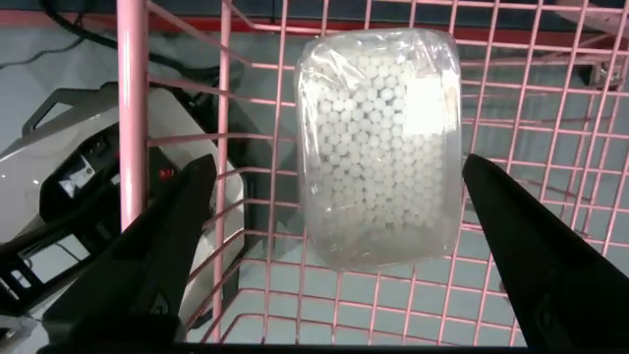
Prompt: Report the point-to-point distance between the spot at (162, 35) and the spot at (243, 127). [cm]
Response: approx. 31.4 cm

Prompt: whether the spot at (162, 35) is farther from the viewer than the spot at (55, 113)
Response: yes

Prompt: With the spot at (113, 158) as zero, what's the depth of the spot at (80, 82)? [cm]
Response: approx. 19.7 cm

